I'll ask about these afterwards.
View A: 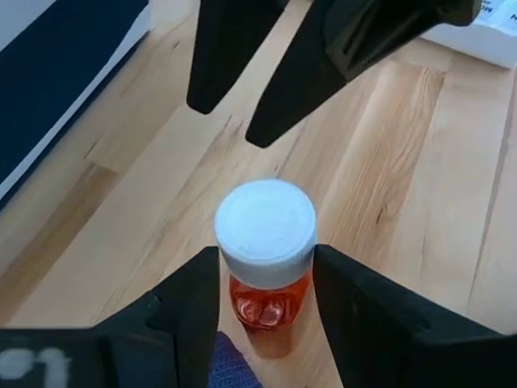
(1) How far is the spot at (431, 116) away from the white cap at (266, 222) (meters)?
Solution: ~0.206 meters
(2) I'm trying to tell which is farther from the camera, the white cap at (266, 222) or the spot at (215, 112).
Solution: the spot at (215, 112)
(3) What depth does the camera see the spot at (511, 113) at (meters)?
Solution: ~0.259 meters
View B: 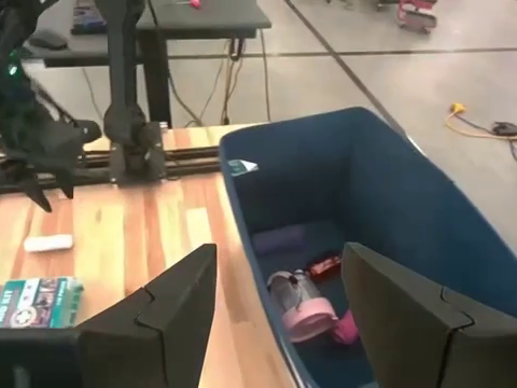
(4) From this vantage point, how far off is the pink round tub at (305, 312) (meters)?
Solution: ~0.537 meters
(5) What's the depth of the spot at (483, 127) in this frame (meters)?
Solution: ~2.898 meters
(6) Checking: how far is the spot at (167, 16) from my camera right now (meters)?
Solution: ~1.118 meters
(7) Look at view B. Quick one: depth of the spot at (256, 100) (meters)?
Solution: ~2.839 meters
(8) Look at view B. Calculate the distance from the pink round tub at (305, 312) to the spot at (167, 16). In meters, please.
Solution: ~1.021 meters
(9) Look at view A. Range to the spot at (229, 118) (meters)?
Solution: ~0.273 meters
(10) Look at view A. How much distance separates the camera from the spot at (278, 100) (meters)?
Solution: ~0.113 meters
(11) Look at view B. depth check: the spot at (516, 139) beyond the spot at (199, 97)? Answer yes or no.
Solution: yes
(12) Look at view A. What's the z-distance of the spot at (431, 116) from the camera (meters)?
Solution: ~0.262 meters
